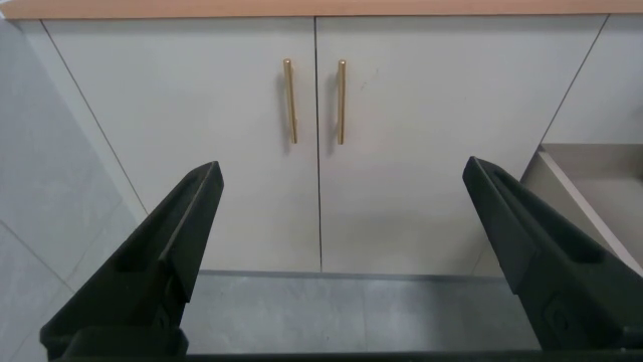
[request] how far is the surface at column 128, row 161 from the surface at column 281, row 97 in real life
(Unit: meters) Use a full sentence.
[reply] The segment joining the surface at column 281, row 97 and the surface at column 128, row 161 has a length of 0.312 m.
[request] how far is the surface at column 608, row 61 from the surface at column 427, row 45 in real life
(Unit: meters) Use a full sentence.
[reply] The segment joining the surface at column 427, row 45 and the surface at column 608, row 61 has a length of 0.264 m.
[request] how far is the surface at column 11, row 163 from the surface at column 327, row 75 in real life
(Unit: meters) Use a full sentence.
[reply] The segment joining the surface at column 327, row 75 and the surface at column 11, row 163 has a length of 0.447 m.
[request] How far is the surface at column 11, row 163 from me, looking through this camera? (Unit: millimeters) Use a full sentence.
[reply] Looking through the camera, the surface at column 11, row 163 is about 429 mm away.
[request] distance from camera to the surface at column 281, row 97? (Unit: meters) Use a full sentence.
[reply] The camera sees the surface at column 281, row 97 at a depth of 0.489 m.
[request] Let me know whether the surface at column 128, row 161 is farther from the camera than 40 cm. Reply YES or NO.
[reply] YES
